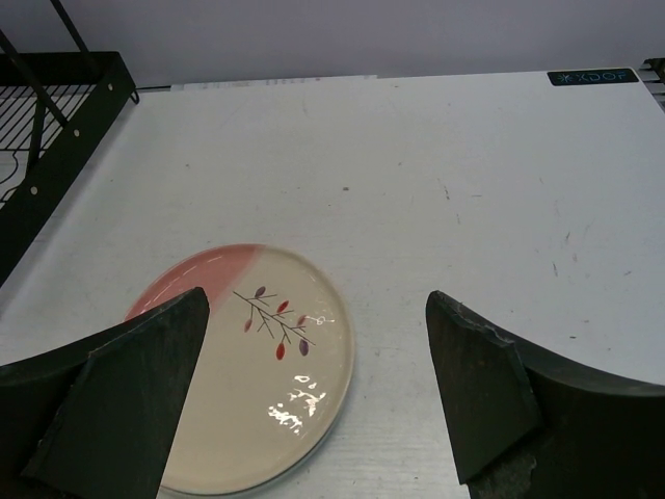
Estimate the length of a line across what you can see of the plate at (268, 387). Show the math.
True span ≈ 20.9 cm
Edges: (222, 246), (272, 477)
Apparent span = sqrt((272 - 222)^2 + (477 - 246)^2) = 236 px
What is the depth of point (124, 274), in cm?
42.4
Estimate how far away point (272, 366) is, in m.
0.33
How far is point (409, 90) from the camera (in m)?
0.56
